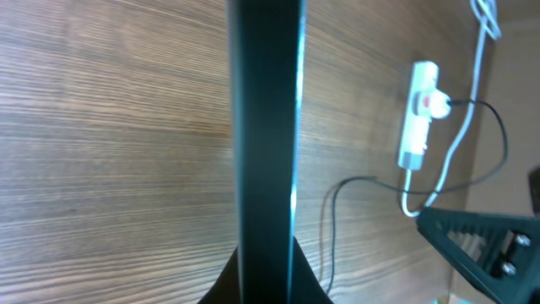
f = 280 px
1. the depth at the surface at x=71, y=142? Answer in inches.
8.9
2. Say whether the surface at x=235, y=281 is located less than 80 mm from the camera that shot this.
Yes.
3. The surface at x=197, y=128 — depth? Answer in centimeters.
28.8
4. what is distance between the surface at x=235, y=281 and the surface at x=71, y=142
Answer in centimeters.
23.0
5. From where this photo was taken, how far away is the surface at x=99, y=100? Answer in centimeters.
23.4
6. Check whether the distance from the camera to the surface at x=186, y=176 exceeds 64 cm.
No.
